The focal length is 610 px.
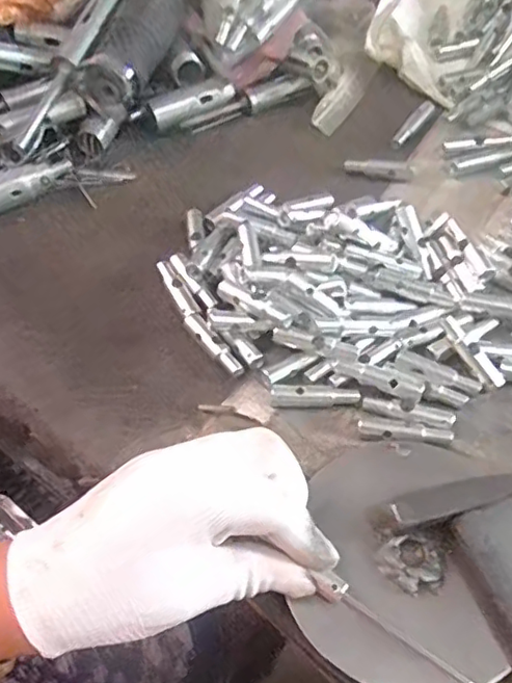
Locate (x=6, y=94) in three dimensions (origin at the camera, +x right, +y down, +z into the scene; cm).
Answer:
(-18.4, -17.7, 48.6)

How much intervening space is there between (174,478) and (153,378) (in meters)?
0.115

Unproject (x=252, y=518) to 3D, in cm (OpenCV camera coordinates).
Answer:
(-0.1, 7.7, 25.4)

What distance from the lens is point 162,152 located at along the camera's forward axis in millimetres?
507

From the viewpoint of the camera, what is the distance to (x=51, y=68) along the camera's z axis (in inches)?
19.24

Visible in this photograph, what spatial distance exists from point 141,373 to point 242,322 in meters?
0.068

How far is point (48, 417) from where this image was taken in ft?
1.161

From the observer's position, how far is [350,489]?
0.315m

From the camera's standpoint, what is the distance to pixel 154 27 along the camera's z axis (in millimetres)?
496

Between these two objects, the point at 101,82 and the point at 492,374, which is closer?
the point at 492,374

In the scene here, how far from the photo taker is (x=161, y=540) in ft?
0.802

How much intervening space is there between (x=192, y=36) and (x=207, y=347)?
295 millimetres

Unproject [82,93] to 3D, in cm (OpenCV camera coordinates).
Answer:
(-12.7, -17.6, 47.9)

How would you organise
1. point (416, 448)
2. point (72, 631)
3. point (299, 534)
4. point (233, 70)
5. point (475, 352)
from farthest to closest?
point (233, 70) > point (475, 352) > point (416, 448) > point (299, 534) > point (72, 631)

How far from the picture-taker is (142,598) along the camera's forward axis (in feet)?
0.786

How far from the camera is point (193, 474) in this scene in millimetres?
263

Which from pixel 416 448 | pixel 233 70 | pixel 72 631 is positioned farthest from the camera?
pixel 233 70

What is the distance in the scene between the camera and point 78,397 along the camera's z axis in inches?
14.26

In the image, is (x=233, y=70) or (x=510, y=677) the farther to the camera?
(x=233, y=70)

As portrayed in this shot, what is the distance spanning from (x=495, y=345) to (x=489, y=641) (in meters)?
0.177

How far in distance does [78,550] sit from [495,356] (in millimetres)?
260

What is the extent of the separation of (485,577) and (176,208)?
32.2 centimetres

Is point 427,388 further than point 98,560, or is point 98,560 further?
point 427,388
